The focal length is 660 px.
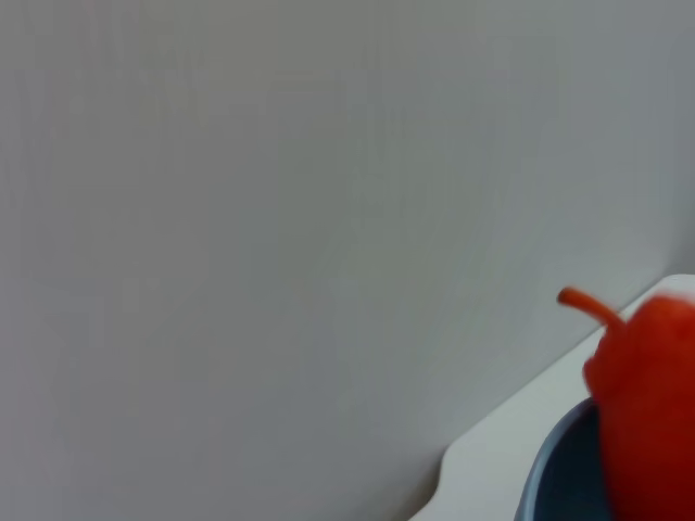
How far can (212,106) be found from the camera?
0.26m

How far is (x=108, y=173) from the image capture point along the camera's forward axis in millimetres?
240

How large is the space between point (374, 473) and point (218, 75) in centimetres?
25.7

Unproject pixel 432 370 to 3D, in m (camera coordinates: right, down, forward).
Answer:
(0.059, 0.068, 0.421)

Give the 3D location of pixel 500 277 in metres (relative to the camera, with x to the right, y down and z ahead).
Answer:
(0.108, 0.009, 0.450)

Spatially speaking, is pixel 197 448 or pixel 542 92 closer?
pixel 197 448

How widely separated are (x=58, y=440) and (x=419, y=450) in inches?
9.69

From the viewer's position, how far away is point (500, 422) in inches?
18.75

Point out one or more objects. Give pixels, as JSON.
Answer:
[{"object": "orange", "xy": [652, 403]}]

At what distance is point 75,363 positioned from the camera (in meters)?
0.25

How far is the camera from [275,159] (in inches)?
11.45

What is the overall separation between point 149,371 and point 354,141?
0.468ft

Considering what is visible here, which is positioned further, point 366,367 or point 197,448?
point 366,367

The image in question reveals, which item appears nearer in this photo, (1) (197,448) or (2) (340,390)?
(1) (197,448)

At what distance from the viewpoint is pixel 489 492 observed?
0.41 meters

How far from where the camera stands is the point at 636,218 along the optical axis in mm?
581

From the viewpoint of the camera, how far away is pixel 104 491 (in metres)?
0.28
